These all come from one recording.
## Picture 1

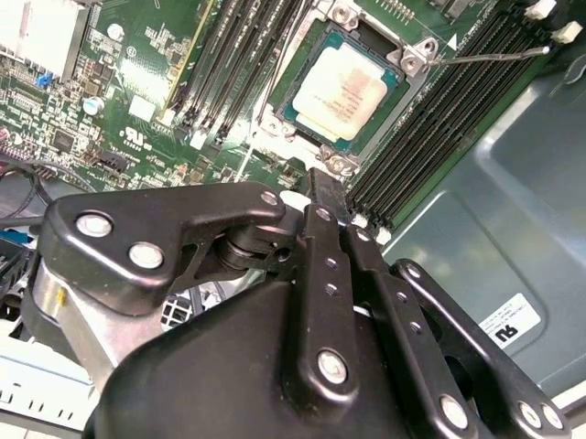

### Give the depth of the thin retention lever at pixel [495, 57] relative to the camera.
15.2 cm

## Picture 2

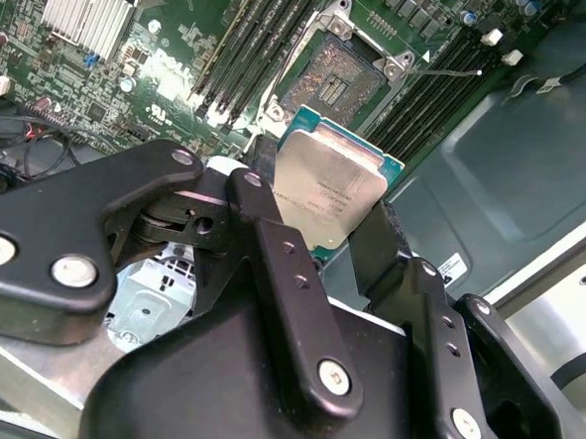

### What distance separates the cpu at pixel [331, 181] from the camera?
14.4 cm

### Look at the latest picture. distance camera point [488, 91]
27.6 cm

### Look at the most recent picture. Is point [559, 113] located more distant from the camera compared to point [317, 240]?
yes

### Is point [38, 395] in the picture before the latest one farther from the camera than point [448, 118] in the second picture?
no

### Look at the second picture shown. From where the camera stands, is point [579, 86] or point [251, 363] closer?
point [251, 363]

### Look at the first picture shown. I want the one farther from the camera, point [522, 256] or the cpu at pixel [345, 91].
the cpu at pixel [345, 91]

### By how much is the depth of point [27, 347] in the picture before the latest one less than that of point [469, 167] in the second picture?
4.7 cm

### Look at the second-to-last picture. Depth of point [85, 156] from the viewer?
23.1 cm

